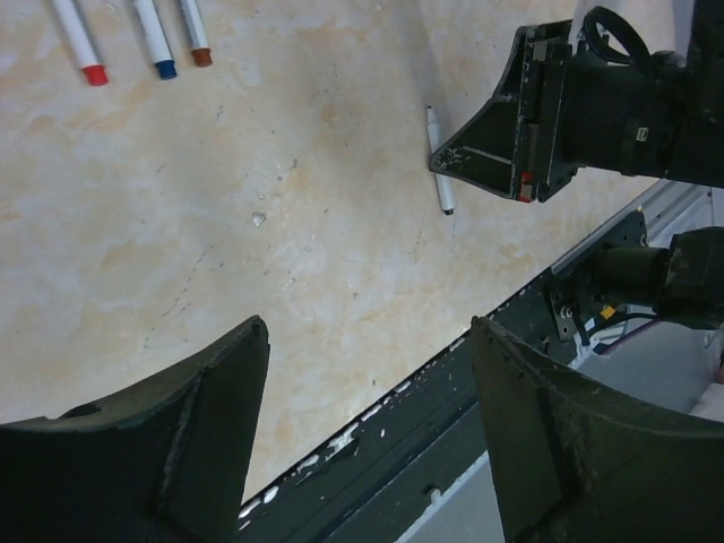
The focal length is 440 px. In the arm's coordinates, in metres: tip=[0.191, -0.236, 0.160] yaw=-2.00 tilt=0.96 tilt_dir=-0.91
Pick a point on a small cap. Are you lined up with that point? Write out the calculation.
Small cap: pixel (96, 78)
Spot straight below the gripper: (242, 292)
Error right in the picture ≈ -0.074 m
Error up in the picture ≈ 0.110 m
Picture right, in the arm's axes = (cos(yaw), sin(yaw)) = (cos(-2.00), sin(-2.00)) = (-0.416, -0.909)
Picture up, in the arm's axes = (-sin(yaw), cos(yaw)) = (0.909, -0.416)
Move = error right * picture right + error up * picture up = -0.074 * (-0.416, -0.909) + 0.110 * (0.909, -0.416) = (0.131, 0.022) m
New position = tip + move = (0.191, -0.236) + (0.131, 0.022) = (0.322, -0.214) m
Distance to move = sqrt(0.131^2 + 0.022^2) = 0.133 m
Lined up (within 0.02 m)? 0.133 >= 0.02, so no
